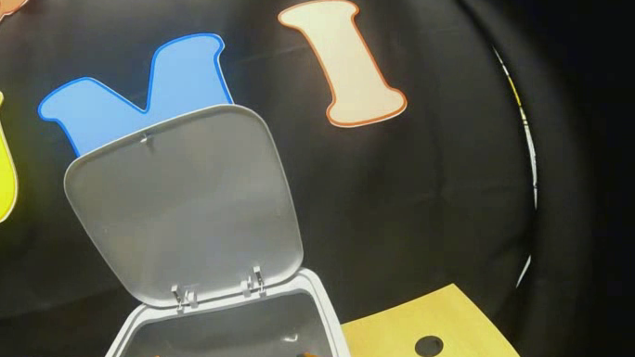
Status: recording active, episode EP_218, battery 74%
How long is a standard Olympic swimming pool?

A standard Olympic swimming pool is 50 metres long.

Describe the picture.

An open container with a grey lid stands on a black cloth near colourful letter cutouts and a yellow panel with a dark hole or spot.

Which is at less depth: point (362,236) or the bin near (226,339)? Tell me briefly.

Looks like the bin near (226,339).

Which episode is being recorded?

EP_218

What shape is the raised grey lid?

Square with rounded corners

